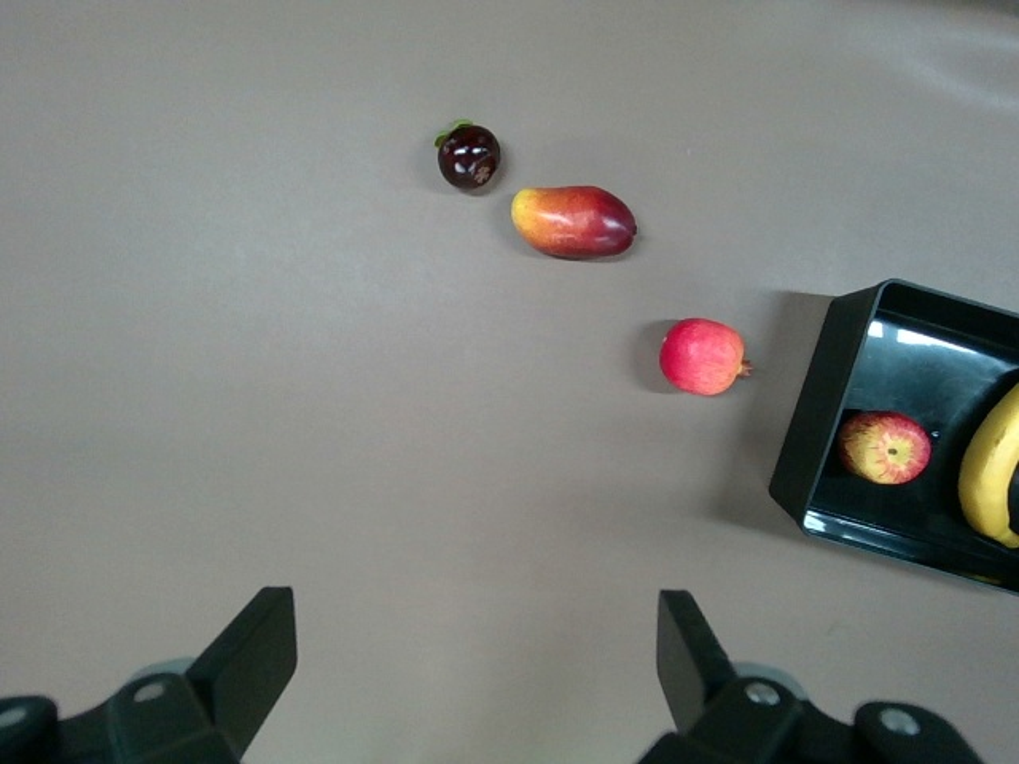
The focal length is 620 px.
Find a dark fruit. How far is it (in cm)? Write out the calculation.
Position in the image: (468, 150)
Edge pixels: (446, 133), (491, 178)
Span in the image = √((491 - 446)² + (178 - 133)²) = 64 px
Real span ≈ 5.9 cm
Distance from the camera = focal length · real span / span in the image = 620 · 5.9 / 64 = 57.2 cm
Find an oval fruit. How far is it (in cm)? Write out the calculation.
Position in the image: (567, 222)
Edge pixels: (515, 222), (634, 222)
Span in the image = 634 - 515 = 119 px
Real span ≈ 11.4 cm
Distance from the camera = focal length · real span / span in the image = 620 · 11.4 / 119 = 59.4 cm
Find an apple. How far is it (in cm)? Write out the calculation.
Position in the image: (882, 444)
Edge pixels: (883, 411), (883, 483)
Span in the image = 483 - 411 = 72 px
Real span ≈ 6.9 cm
Distance from the camera = focal length · real span / span in the image = 620 · 6.9 / 72 = 59.4 cm
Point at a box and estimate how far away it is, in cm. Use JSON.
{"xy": [925, 354], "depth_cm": 64.2}
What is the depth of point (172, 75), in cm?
62.6
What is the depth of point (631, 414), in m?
0.653
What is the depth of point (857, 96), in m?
0.614
